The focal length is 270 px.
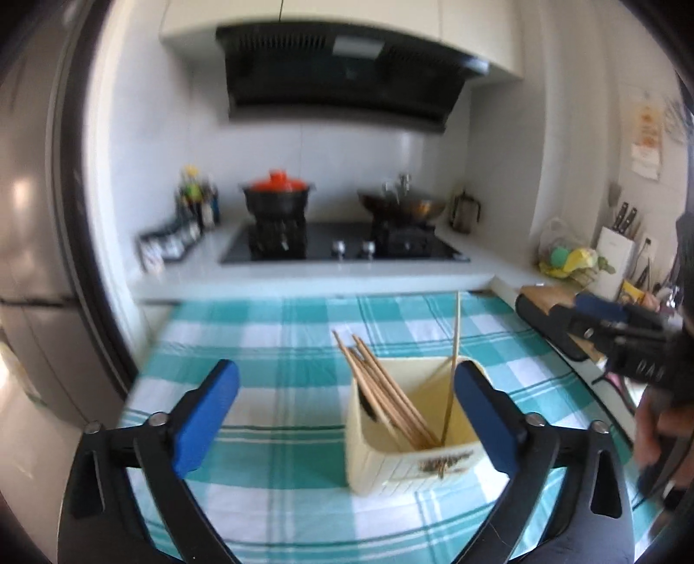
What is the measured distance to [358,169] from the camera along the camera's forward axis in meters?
1.07

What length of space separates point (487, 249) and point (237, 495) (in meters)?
1.08

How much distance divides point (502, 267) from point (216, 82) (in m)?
1.31

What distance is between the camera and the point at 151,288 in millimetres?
556

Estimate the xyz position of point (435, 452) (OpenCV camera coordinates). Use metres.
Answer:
(0.080, 0.146, 0.195)

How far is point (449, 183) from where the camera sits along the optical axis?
1154 millimetres

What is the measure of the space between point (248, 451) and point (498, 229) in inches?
43.74

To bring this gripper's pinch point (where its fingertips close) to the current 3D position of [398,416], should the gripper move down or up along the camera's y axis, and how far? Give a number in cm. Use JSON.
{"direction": "down", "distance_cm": 11.2}

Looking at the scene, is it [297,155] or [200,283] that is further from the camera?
[297,155]

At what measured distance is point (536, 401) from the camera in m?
0.37

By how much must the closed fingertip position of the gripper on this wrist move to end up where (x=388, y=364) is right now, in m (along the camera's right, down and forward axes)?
(0.051, 0.056, 0.173)

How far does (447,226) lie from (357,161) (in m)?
0.53

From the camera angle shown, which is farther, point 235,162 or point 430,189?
point 430,189

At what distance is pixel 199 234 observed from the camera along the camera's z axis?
865 mm

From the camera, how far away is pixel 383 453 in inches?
7.66

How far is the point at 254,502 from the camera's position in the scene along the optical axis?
0.23 m

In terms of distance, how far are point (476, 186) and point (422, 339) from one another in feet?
2.95

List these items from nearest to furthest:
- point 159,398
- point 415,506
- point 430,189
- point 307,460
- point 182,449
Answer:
point 182,449 < point 415,506 < point 307,460 < point 159,398 < point 430,189

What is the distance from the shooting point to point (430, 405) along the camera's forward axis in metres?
0.33

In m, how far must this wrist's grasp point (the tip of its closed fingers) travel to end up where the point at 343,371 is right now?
0.34

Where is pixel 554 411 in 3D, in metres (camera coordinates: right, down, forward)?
(0.383, 0.228, 0.339)

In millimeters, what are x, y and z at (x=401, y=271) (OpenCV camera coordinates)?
(150, -42, 700)

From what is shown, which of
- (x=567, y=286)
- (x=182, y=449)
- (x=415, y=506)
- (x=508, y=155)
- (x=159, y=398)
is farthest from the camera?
(x=508, y=155)

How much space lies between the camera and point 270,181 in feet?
2.52

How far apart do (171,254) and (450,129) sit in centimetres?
125.1

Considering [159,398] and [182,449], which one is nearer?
[182,449]

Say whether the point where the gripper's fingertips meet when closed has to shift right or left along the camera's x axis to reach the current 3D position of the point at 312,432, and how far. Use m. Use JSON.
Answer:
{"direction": "left", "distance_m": 0.046}
